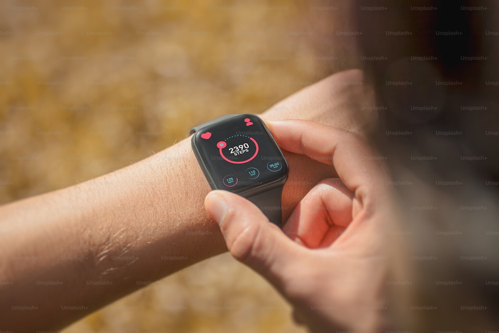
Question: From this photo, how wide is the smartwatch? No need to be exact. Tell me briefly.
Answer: It measures about 42mm.

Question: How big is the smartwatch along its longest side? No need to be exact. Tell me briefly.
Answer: Probably 66mm.

